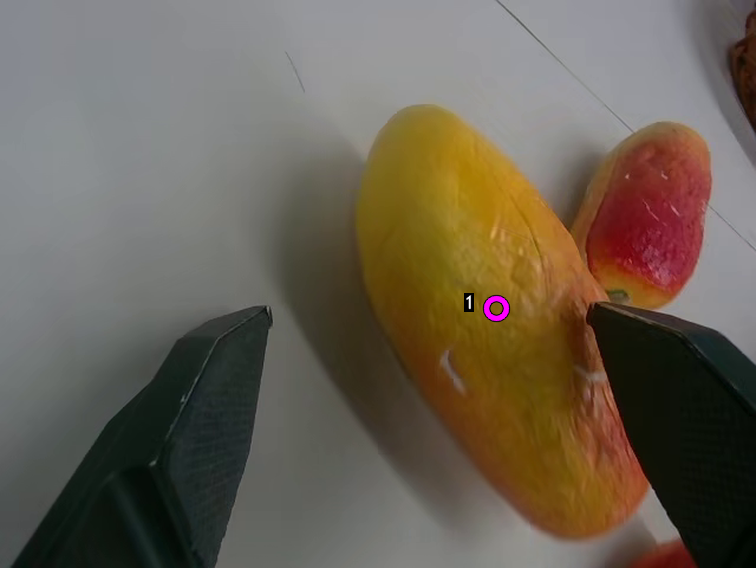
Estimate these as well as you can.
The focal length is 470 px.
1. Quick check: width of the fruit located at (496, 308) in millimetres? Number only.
45
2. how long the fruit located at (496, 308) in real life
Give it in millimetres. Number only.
98
